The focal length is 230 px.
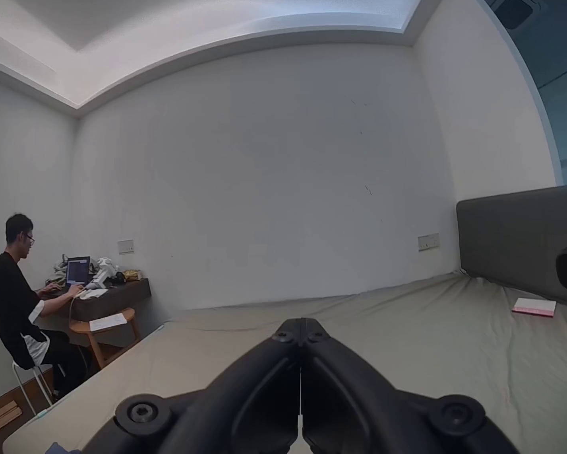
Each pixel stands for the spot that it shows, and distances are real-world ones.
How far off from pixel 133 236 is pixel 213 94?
1.207 metres

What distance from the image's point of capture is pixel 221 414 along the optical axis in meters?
0.048

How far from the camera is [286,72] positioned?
1377mm

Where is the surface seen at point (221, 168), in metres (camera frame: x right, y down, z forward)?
(-0.408, -0.379, 1.420)

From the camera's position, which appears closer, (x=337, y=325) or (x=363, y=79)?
(x=337, y=325)

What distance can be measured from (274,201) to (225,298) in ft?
2.356

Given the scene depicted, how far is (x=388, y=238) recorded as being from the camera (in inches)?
52.90

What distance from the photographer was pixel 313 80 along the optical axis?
1.364 metres

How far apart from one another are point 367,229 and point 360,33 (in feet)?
4.903

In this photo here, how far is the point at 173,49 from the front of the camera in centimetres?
134.3

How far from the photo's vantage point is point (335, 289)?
1.374 m

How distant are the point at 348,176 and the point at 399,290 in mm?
788

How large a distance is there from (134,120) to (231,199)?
3.739ft

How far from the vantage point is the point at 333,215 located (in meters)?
1.371

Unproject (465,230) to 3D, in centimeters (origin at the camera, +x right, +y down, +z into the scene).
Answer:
(120.5, 2.8, 117.0)

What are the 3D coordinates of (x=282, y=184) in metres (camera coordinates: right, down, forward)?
(-0.009, -0.263, 1.392)

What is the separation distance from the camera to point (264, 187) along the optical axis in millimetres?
1401

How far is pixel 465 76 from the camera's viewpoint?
87.7 centimetres

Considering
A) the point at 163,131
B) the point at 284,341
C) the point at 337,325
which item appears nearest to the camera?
the point at 284,341

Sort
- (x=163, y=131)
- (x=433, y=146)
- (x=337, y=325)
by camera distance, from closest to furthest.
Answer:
(x=337, y=325), (x=433, y=146), (x=163, y=131)

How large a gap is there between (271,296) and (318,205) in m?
0.651

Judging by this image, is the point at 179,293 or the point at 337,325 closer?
the point at 337,325
